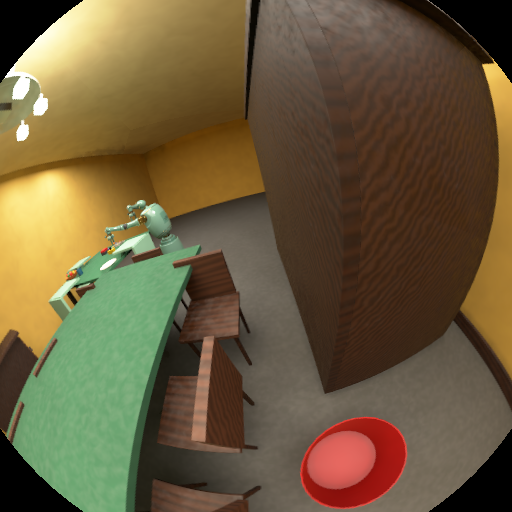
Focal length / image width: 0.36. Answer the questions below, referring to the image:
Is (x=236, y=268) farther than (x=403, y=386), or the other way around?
(x=236, y=268)

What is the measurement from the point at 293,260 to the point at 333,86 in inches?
43.86

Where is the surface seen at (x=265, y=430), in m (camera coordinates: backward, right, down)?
(-0.773, 0.058, 1.057)

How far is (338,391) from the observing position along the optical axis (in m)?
0.887

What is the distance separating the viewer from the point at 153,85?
170.9cm

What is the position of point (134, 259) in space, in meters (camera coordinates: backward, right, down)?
(-1.580, -1.210, 0.035)

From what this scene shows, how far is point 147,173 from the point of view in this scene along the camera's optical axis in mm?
6168

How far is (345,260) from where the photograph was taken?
0.413 metres

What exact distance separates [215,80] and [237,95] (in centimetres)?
125.3

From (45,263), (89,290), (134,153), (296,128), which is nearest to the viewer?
(296,128)

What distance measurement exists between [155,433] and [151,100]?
14.847 feet

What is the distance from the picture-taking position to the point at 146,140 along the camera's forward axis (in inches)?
174.01

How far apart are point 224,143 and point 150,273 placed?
6.534 metres

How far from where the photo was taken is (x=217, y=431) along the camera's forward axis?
0.344m

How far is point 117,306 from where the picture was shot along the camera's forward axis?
93.2 cm

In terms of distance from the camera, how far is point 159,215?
90.34 inches

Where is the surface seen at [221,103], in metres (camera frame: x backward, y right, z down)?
(-3.605, -0.889, -3.929)

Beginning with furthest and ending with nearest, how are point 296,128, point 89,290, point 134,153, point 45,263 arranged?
point 134,153 → point 45,263 → point 89,290 → point 296,128

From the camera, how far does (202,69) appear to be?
1764mm

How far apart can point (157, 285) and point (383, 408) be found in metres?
1.629

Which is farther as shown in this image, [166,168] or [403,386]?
[166,168]

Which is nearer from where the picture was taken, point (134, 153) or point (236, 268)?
point (236, 268)

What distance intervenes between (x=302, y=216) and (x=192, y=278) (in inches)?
34.69
